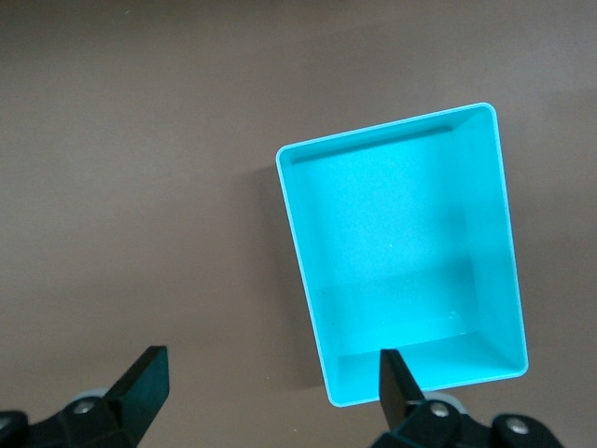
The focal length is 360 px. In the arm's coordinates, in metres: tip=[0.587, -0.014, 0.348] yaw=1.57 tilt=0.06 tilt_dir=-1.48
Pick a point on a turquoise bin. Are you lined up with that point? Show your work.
Turquoise bin: pixel (396, 205)
Spot straight below the gripper: (302, 246)
Offset right in the image ≈ 0.128 m
Offset up in the image ≈ 0.044 m
Image right, in the arm's axes = (cos(yaw), sin(yaw)) = (cos(1.57), sin(1.57)) = (0.001, 1.000)
Image up, in the arm's axes = (-sin(yaw), cos(yaw)) = (-1.000, 0.001)
Move = offset right · image right + offset up · image up = 0.128 · (0.001, 1.000) + 0.044 · (-1.000, 0.001) = (-0.044, 0.128) m
Target = tip + move = (0.587, -0.014) + (-0.044, 0.128) = (0.543, 0.114) m
Distance to move = √((-0.044)² + 0.128²) = 0.135 m
Lined up (within 0.02 m)? 0.135 ≥ 0.02, so no
